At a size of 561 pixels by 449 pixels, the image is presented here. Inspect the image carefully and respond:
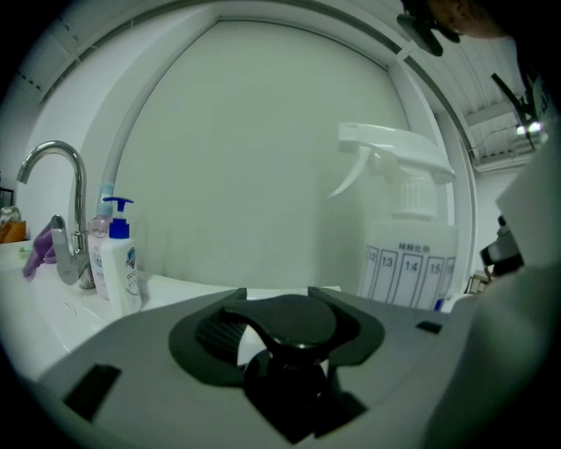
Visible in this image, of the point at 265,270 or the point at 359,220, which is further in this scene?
the point at 359,220

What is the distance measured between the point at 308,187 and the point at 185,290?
42.8 centimetres

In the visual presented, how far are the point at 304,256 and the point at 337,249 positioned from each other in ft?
0.440

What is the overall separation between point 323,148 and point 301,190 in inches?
7.59

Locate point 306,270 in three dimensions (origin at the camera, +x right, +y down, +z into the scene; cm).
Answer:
(9.5, 15.5, 43.2)

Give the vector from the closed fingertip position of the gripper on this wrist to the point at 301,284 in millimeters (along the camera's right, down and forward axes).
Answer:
(70, 151, 318)

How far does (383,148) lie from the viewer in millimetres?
63

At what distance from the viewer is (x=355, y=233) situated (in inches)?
18.53

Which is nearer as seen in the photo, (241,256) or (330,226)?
(241,256)

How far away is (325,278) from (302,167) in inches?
15.75

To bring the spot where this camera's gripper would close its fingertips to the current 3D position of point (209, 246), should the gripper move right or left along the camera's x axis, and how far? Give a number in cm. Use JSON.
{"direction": "left", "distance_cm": 21.5}

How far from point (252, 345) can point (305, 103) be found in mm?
725

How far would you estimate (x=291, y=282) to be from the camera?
421 millimetres

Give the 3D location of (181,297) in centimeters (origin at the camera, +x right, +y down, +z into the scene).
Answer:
(-16.1, 12.1, 17.4)

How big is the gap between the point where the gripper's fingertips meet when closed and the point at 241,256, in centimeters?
30.5

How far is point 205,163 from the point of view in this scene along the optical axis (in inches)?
14.09

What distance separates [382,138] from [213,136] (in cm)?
46.8

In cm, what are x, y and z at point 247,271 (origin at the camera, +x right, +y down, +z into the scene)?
(-9.5, 14.3, 39.2)

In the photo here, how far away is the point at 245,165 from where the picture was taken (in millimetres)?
383

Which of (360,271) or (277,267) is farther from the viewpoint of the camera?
(360,271)

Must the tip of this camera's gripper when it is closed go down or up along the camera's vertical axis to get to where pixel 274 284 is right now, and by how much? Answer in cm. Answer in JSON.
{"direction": "down", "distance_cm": 14.1}

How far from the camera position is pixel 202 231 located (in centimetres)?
36.2

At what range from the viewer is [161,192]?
332 mm

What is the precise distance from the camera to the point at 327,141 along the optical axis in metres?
0.437

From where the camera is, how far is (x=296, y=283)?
1.392ft
